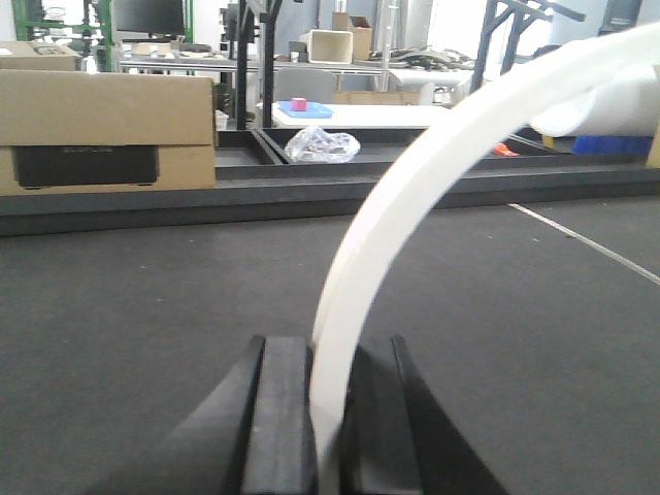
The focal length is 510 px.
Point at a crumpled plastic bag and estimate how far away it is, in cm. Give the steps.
Pixel: (322, 145)
Opposite edges: (287, 145), (359, 145)
Span in pixels = 359 − 287 = 72 px
Physical span ≈ 25.6 cm
Distance = focal length × physical span / span in pixels = 510 × 25.6 / 72 = 181.3 cm
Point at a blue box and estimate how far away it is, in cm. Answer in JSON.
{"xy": [598, 144], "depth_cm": 169.9}
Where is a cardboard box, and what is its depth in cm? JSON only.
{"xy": [103, 129], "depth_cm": 91.2}
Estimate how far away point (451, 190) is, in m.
1.150
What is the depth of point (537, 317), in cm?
77.8
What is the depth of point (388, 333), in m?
0.712
